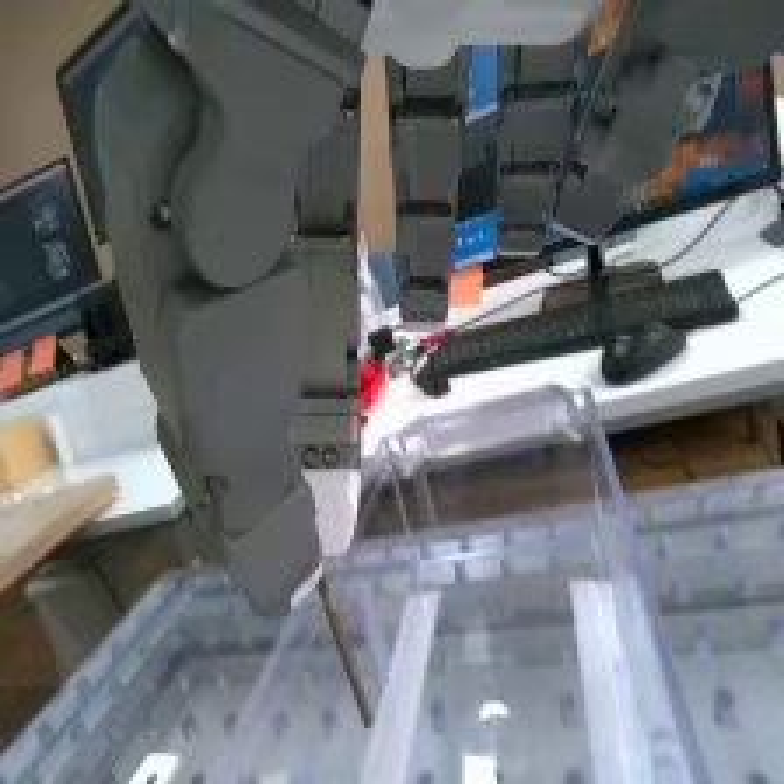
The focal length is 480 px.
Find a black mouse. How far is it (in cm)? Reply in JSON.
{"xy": [631, 355], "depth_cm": 52.9}
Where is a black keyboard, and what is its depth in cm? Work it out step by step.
Pixel: (698, 299)
Opposite edges: (419, 371), (725, 294)
Span in pixels = √((725 - 419)² + (371 - 294)²) = 316 px
Actual span ≈ 41.2 cm
Depth = focal length × actual span / span in pixels = 480 × 41.2 / 316 = 62.6 cm
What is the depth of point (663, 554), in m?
0.22
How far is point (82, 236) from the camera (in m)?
1.34
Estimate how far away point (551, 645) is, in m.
0.20
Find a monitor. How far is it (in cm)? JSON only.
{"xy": [47, 253], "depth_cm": 136.6}
